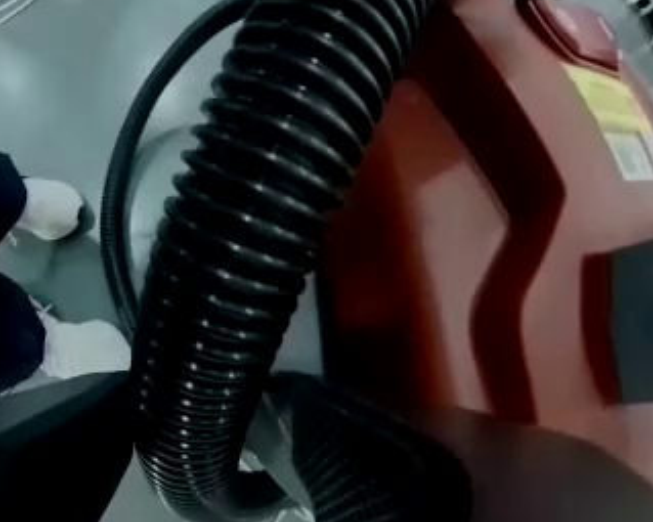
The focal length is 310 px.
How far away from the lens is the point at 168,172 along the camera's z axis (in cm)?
45.3

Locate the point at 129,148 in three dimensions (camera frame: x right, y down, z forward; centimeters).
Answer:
(-29.0, -17.2, 38.3)

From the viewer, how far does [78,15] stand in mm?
413

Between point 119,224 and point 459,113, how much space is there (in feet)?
1.526

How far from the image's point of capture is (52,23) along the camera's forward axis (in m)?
0.390

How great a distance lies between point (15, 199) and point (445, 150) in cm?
50.0

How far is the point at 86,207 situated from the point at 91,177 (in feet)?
0.187

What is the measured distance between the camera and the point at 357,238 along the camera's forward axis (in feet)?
0.343

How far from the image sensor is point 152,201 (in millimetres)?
439

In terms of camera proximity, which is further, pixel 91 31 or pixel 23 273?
pixel 91 31

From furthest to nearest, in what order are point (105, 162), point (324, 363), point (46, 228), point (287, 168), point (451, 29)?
1. point (105, 162)
2. point (46, 228)
3. point (324, 363)
4. point (451, 29)
5. point (287, 168)

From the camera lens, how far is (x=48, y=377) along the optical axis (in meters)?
0.349

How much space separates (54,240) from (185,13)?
1.822ft

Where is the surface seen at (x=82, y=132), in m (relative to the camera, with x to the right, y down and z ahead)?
(-0.422, -0.231, 0.404)

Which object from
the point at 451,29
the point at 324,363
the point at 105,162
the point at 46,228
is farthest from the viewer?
the point at 105,162

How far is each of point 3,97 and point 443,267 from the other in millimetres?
796

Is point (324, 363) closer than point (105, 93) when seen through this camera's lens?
Yes

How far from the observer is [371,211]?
0.326ft

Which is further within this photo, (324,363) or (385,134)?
(324,363)

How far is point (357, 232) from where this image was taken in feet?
0.343

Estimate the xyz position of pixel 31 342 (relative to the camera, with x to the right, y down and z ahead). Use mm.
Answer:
(-344, 117, 262)

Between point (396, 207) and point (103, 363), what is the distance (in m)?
0.452

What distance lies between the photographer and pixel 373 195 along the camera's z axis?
0.099 m
